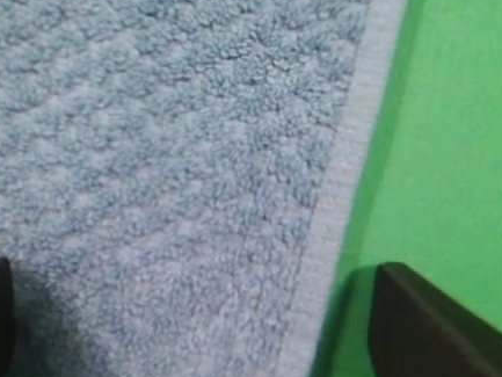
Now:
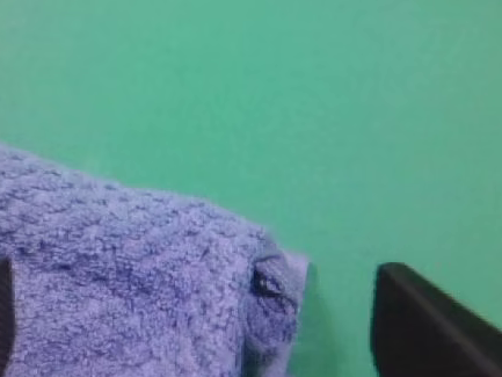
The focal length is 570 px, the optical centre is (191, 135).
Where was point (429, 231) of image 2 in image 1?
out of view
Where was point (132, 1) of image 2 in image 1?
out of view
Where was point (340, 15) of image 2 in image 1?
out of view
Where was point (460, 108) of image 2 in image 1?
out of view
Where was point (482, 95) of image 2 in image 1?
out of view
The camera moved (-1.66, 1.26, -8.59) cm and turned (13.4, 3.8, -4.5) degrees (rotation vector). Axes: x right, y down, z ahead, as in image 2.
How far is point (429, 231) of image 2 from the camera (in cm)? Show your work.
In image 1: out of view, so can't triangulate
Depth ~ 21.3 cm
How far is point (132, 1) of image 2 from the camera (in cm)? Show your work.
In image 1: out of view, so can't triangulate
Depth ~ 22.7 cm
